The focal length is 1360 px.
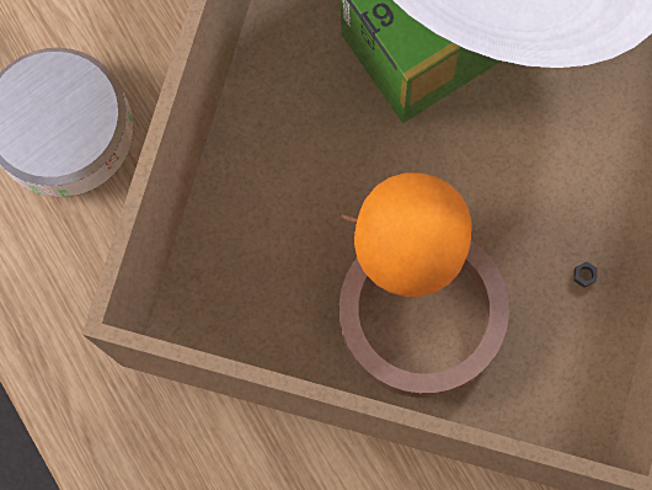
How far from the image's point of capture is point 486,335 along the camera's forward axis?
0.780 m

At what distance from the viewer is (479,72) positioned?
2.729ft

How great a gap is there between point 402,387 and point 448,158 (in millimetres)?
148

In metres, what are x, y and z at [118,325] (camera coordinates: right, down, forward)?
(-0.111, 0.043, 0.733)

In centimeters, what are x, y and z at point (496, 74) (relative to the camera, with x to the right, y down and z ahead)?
(10.5, -10.5, 84.0)

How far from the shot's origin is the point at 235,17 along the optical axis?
821mm

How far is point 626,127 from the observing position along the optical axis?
2.725 ft

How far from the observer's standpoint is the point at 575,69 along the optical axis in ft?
2.755

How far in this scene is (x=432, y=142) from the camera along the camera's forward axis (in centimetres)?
83.1

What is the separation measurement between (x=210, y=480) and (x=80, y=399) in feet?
0.298

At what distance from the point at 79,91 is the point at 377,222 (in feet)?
0.670

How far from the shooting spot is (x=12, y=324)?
2.675 ft

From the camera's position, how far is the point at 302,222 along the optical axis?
2.697ft
